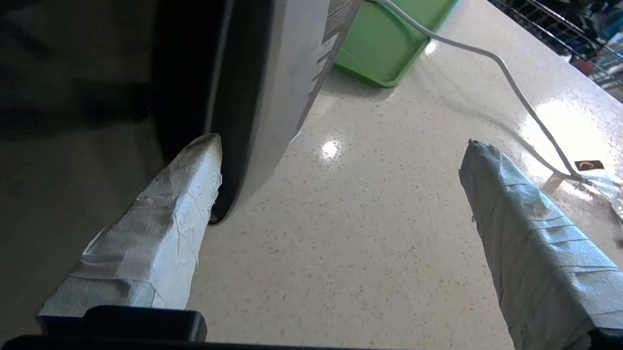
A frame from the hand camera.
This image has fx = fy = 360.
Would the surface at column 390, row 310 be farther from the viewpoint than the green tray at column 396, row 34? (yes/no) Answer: no
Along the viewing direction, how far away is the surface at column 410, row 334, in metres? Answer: 0.285 m
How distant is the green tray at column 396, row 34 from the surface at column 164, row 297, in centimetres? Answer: 43.4 cm
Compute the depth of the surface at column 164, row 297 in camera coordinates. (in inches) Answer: 3.0 in
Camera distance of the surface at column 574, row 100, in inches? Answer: 20.7 in
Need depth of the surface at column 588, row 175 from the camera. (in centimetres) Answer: 45.6 cm
